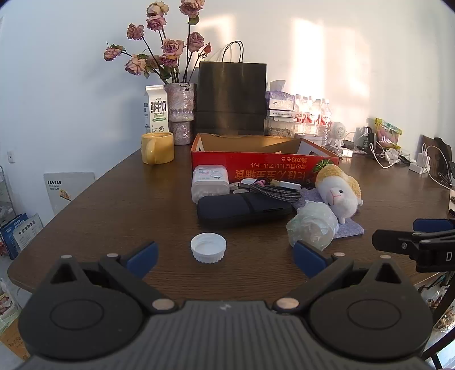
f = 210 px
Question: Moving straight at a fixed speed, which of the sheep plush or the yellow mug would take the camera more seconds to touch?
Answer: The yellow mug.

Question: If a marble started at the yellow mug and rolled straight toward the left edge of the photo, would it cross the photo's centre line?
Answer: No.

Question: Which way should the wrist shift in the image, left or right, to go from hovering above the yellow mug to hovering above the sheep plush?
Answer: Right.

